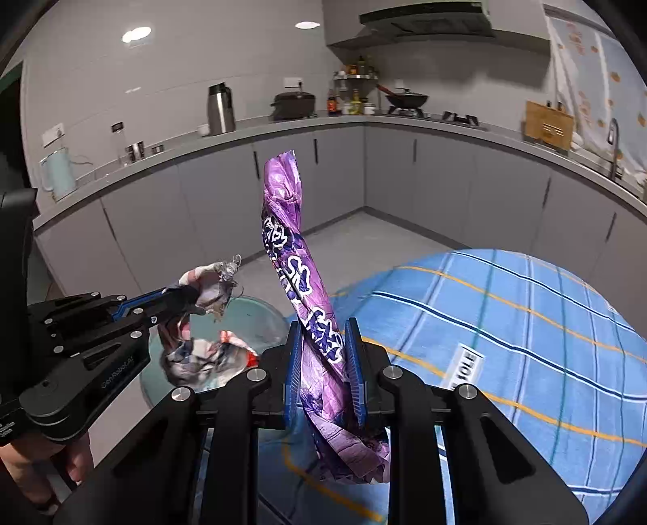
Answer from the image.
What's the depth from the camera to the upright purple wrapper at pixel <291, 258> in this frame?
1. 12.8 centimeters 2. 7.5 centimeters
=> 1.
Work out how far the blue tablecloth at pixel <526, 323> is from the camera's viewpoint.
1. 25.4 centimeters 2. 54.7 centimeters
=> 1.
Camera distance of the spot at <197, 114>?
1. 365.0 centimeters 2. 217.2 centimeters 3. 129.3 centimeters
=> 3.
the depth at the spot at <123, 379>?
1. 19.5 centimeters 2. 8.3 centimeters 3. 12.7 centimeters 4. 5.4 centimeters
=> 2.
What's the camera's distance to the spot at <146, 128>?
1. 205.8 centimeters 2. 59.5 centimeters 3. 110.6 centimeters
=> 3.
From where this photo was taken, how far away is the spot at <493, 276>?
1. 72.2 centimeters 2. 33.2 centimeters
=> 2.
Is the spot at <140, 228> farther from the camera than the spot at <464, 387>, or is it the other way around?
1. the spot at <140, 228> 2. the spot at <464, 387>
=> 1.
